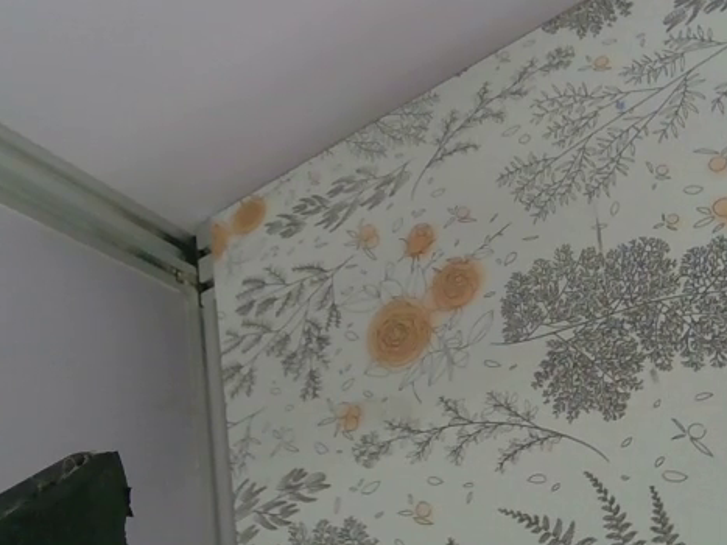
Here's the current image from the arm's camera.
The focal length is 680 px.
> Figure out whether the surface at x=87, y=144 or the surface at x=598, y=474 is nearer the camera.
The surface at x=598, y=474.
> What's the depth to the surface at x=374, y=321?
Around 38.4 centimetres.
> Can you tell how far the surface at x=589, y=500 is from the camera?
Around 28.7 centimetres.
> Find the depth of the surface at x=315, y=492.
Around 36.2 centimetres.
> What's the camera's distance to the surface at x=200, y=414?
Around 44.2 centimetres.
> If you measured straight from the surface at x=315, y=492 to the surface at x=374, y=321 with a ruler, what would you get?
Around 9.6 centimetres.
